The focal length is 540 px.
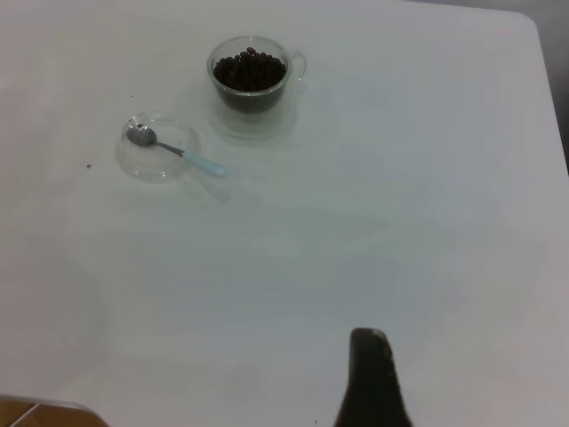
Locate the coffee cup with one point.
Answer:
(252,76)

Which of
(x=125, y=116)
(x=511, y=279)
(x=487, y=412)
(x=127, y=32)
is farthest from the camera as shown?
(x=127, y=32)

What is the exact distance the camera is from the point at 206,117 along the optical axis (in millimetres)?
617

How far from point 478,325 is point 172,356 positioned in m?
0.275

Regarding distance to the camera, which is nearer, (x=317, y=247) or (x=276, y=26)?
(x=317, y=247)

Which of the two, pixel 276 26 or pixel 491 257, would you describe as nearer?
pixel 491 257

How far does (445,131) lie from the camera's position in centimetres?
61.4

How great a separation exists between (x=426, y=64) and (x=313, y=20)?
15.8cm

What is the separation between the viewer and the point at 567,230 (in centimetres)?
54.9

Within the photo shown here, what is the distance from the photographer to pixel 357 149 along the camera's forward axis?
0.599 m

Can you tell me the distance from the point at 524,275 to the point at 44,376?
44.5 cm

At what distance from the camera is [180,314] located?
1.616 ft

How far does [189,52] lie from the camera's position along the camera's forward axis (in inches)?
26.47

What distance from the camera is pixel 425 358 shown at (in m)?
0.477

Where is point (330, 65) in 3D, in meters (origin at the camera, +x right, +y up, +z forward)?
(0.062, 0.189, 0.666)

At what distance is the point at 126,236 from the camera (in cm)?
53.4

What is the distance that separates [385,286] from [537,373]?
147 millimetres

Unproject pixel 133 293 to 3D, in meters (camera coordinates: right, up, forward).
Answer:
(-0.135, -0.069, 0.502)
